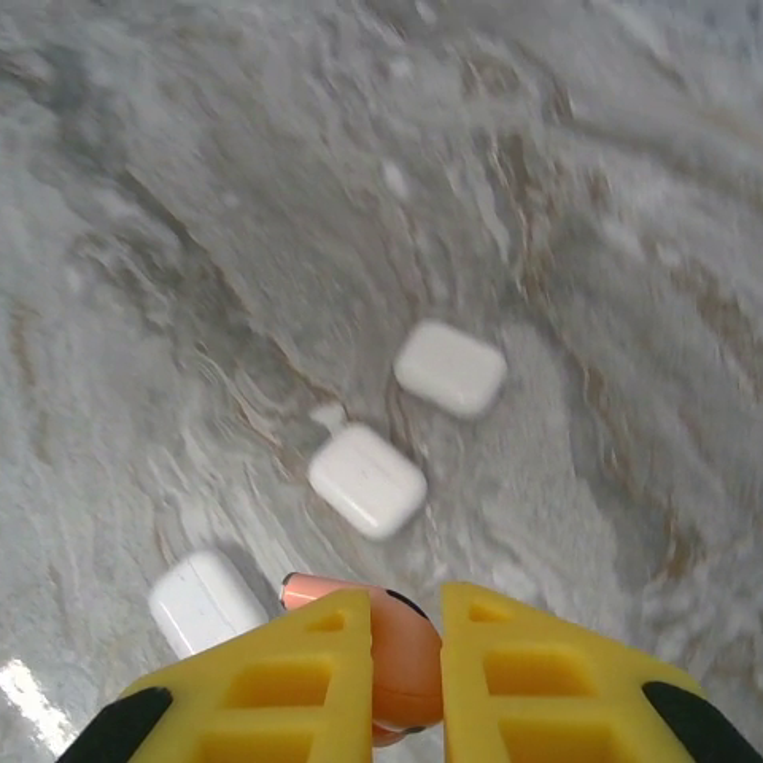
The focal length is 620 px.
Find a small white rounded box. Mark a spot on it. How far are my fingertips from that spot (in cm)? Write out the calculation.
Where the fingertips would meet: at (404, 617), depth ~ 9.3 cm
Small white rounded box: at (202, 604), depth ~ 29.7 cm
Forward = object depth - fingertip depth = 29.7 - 9.3 = 20.4 cm
Right of the fingertips ~ -9.5 cm
Down from the fingertips ~ 7.2 cm
Distance = sqrt(forward**2 + right**2 + down**2) = sqrt(20.4**2 + (-9.5)**2 + 7.2**2) = 23.6 cm
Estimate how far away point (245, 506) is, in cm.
33.7
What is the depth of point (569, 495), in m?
0.331
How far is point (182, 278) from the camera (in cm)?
40.3
